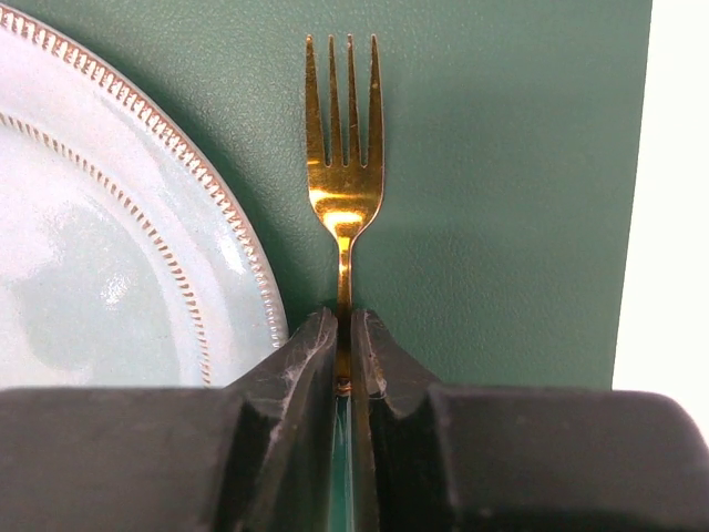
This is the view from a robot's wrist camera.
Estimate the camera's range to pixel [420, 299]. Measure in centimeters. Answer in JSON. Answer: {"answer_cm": 15.3}
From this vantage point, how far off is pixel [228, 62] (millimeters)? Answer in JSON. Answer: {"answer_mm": 133}
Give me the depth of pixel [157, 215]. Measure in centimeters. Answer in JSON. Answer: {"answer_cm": 12.8}
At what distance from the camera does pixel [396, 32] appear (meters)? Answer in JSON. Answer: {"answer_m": 0.133}
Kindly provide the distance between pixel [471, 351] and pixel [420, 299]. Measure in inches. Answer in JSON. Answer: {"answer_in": 1.1}
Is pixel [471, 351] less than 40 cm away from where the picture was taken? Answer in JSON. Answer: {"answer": true}
